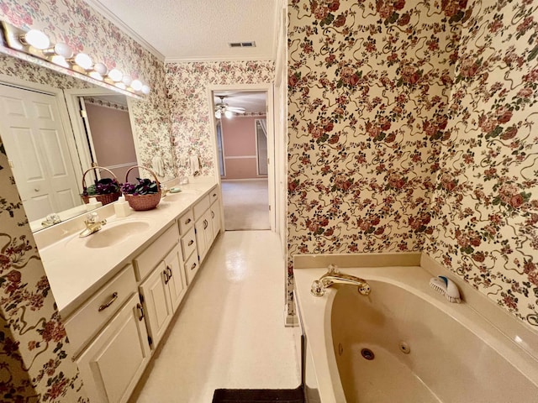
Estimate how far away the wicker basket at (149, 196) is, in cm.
165.1
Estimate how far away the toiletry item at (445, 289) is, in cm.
108.4
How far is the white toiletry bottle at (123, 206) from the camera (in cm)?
156.0
